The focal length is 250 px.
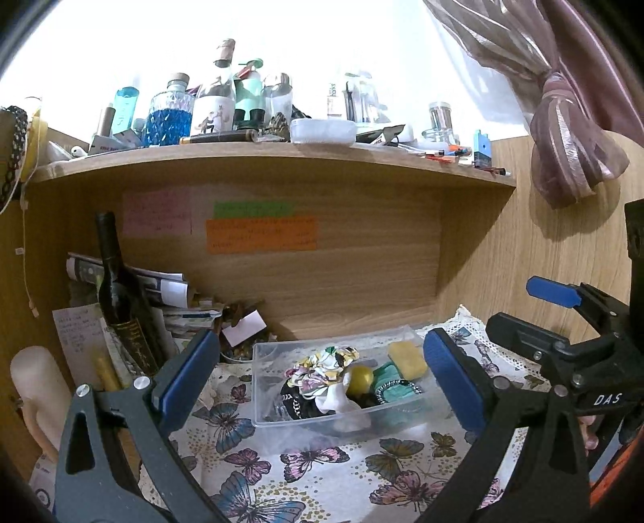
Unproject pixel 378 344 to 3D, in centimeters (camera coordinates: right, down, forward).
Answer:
(10.4, 15.6, 42.7)

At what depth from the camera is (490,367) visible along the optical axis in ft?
1.17

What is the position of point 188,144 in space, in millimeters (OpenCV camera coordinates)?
(-126, -109, 192)

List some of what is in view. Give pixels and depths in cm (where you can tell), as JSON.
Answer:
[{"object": "yellow sponge", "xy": [407, 359], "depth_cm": 34.1}, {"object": "yellow ball", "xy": [360, 380], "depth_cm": 30.6}, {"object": "floral scrunchie", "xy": [326, 360], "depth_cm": 25.7}, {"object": "clear plastic box", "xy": [258, 402]}, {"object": "butterfly-print cloth", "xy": [250, 463], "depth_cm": 20.2}, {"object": "dark wine bottle", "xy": [120, 298], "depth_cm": 22.4}]

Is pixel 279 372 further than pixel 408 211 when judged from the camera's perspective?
No

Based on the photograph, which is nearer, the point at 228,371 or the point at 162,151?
the point at 162,151

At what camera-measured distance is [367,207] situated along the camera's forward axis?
49.5 centimetres

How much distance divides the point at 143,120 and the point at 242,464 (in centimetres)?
52.4

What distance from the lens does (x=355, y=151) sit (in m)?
0.24

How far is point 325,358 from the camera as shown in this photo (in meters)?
0.26

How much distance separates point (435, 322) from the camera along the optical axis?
0.59m

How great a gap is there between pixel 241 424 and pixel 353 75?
0.62m

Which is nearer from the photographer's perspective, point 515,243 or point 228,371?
point 228,371

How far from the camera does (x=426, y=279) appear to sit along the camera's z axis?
22.70 inches

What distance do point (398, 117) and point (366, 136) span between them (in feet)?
1.05

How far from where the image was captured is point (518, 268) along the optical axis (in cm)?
35.1

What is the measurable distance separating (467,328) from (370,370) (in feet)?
0.96

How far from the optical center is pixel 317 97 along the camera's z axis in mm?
421
